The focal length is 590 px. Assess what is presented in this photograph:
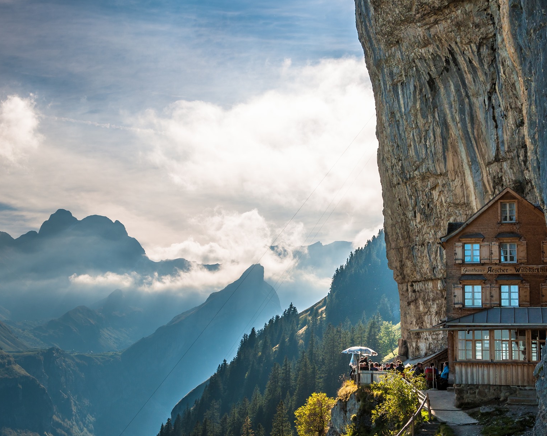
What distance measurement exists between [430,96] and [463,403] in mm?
33648

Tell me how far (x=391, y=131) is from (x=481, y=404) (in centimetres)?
3714

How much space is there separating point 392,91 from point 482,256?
83.0 feet

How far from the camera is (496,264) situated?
41304 mm

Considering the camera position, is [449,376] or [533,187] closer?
[449,376]

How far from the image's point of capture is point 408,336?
220 feet

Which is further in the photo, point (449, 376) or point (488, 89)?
point (488, 89)

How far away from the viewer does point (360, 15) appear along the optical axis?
6219cm

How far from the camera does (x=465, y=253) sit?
138 ft

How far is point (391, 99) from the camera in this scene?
61684 millimetres

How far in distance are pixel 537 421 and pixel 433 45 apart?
39349 millimetres

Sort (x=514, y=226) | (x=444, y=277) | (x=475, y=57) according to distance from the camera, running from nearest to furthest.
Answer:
(x=514, y=226), (x=475, y=57), (x=444, y=277)

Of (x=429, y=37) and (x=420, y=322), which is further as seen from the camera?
(x=420, y=322)

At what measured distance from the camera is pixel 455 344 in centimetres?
3398

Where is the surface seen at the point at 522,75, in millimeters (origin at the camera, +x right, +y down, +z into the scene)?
(13450, -7694, 32361)

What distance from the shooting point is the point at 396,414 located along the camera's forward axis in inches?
1214

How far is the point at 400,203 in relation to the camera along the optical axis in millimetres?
66407

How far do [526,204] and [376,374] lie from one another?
16.3 metres

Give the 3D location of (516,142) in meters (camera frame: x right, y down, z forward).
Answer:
(20.02, -6.17, 49.04)

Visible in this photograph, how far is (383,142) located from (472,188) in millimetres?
13496

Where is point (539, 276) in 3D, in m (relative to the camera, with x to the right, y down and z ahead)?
(18.44, 4.04, 40.89)

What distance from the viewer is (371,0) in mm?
56723

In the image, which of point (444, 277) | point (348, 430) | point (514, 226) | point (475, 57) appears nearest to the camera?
point (348, 430)
